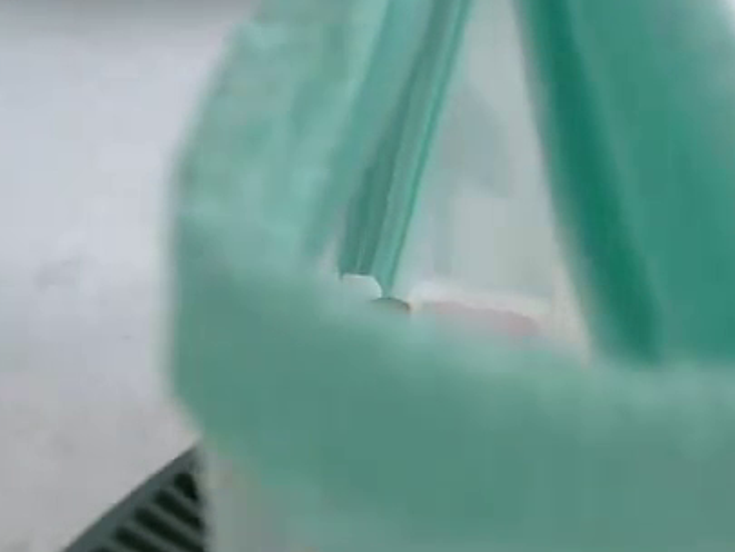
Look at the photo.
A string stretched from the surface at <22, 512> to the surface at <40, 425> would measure 0.030 m.
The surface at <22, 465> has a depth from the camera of 0.271 m.
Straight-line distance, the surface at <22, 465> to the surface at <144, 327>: 0.065 m.
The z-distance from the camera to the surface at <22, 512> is 0.261 m.
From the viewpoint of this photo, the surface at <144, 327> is 0.309 m away.
